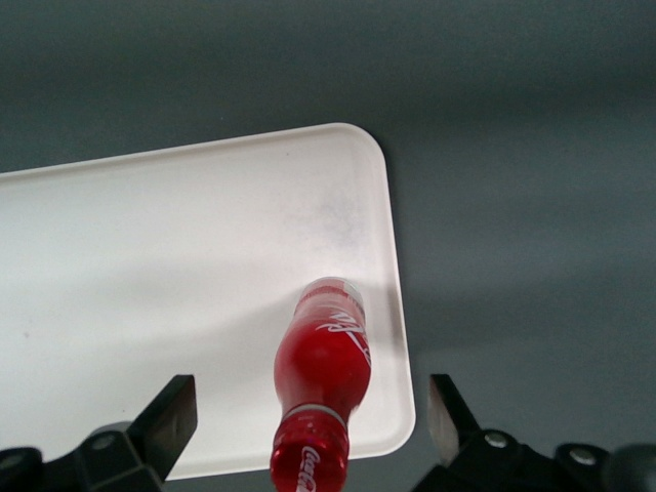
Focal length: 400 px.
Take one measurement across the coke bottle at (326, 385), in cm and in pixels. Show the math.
True size: about 4.4 cm
Endpoints: (275, 383), (367, 387)
Size in pixels = sqrt((367 - 275)^2 + (387 - 383)^2) = 92 px
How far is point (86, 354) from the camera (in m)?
0.32
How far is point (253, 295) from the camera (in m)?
0.31
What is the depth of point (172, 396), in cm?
12.1
